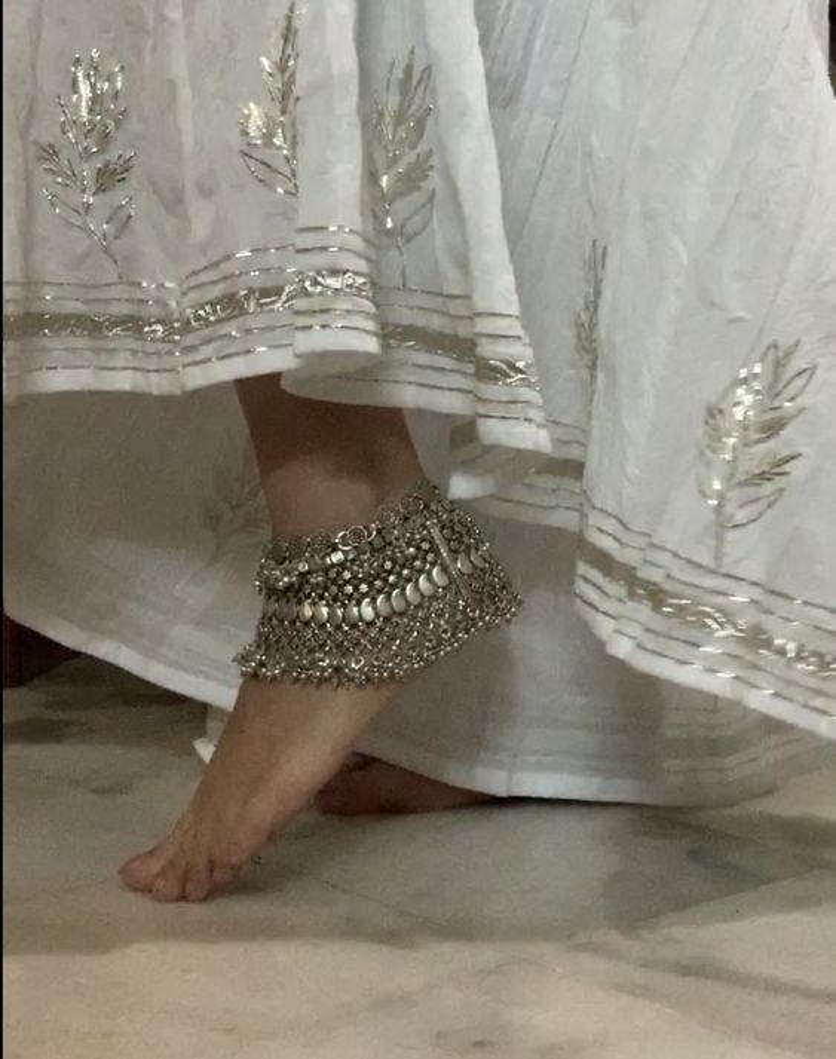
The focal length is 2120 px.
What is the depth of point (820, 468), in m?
0.865
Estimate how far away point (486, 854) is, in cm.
99.3
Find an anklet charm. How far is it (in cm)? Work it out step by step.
Pixel: (376, 596)
Edge pixels: (236, 658), (495, 557)
Span in pixels = sqrt((495 - 236)^2 + (658 - 557)^2) = 278 px
True span ≈ 12.5 cm
Depth = focal length * true span / span in pixels = 2120 * 12.5 / 278 = 95.3 cm
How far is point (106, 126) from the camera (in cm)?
88.5
